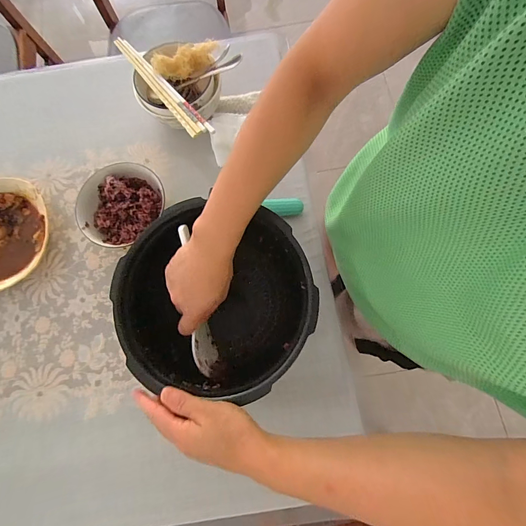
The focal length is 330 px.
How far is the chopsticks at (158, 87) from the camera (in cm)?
52.9
